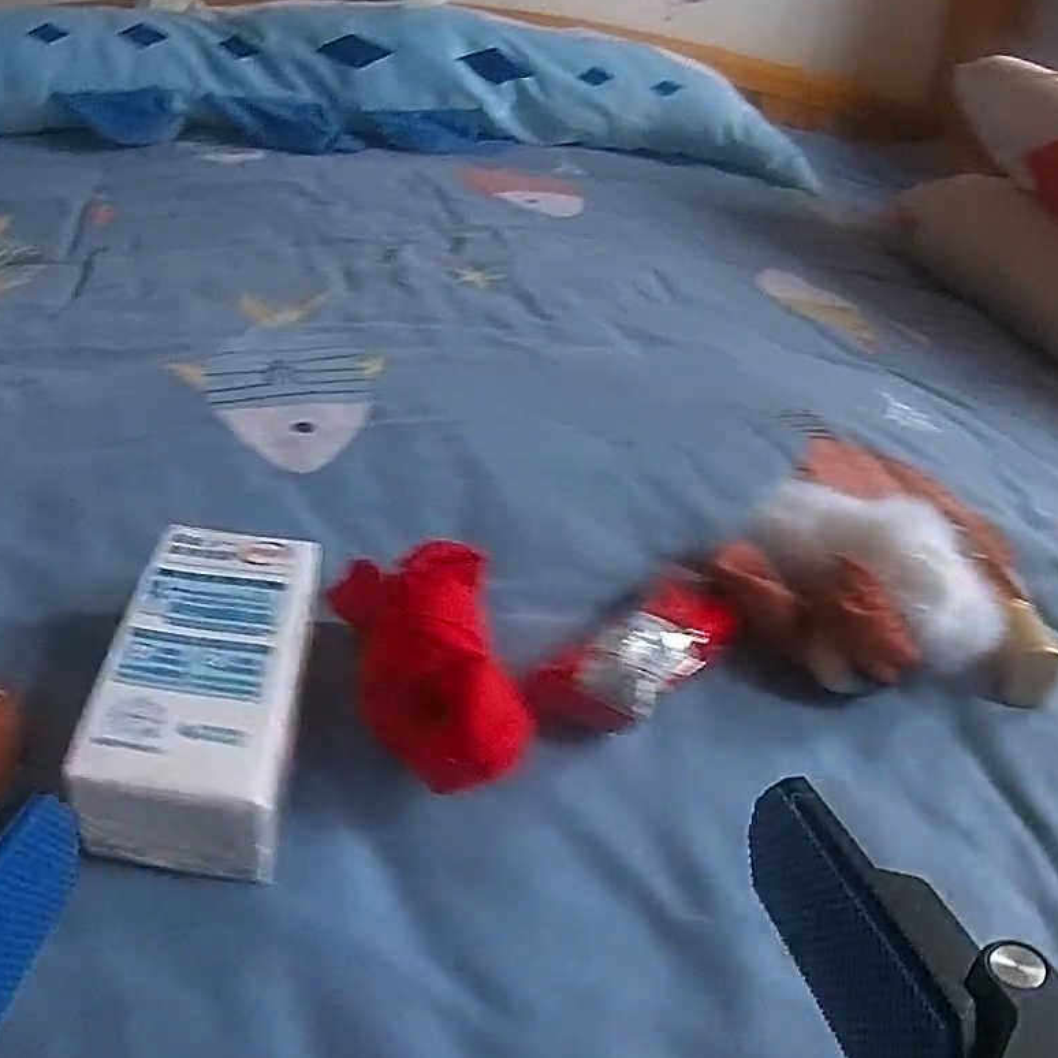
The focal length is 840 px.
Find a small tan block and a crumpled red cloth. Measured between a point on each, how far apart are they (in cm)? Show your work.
Small tan block: pixel (1025, 663), depth: about 27.6 cm
Crumpled red cloth: pixel (440, 684), depth: about 22.2 cm
Gap across the image: about 24.4 cm
Depth gap = 27.6 - 22.2 = 5.4 cm
Distance = sqrt(gap across the image^2 + depth gap^2) = sqrt(24.4^2 + 5.4^2) = 25.0 cm
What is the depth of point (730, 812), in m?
0.245
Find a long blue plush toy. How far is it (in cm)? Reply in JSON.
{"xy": [274, 96], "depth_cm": 86.8}
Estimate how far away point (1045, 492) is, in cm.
45.2
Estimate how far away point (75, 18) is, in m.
0.794
